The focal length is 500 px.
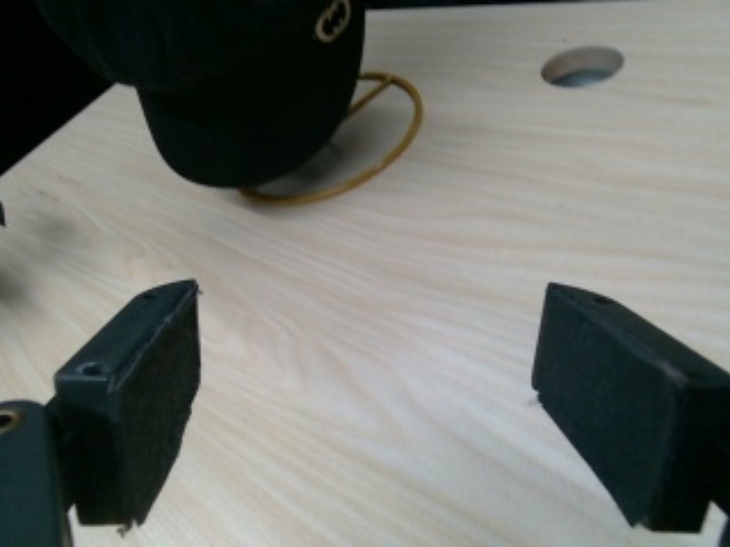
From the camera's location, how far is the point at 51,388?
300 millimetres

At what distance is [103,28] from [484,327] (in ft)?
0.780

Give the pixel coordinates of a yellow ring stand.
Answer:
(384, 147)

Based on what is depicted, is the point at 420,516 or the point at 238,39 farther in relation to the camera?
the point at 238,39

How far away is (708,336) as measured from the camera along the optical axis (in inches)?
8.40

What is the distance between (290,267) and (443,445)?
144mm

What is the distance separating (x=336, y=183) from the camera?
346 mm

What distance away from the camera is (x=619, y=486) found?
0.080 m

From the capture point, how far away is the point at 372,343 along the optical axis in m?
0.255

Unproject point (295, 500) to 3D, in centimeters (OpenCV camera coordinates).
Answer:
(-3.1, 9.9, 21.5)

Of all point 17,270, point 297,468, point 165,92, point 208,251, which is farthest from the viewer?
point 17,270

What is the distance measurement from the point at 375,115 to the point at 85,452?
356 millimetres

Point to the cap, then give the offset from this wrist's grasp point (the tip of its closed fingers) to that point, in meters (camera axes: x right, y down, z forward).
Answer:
(224, 78), offset (-0.073, -0.111, 0.146)

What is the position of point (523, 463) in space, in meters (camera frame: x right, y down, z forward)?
(0.062, 0.075, 0.201)

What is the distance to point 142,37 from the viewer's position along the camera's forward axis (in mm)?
231

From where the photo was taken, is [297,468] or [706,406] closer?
[706,406]

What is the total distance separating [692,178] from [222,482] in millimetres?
276

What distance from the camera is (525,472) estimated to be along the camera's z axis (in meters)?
0.199

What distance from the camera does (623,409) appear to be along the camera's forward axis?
7.9cm
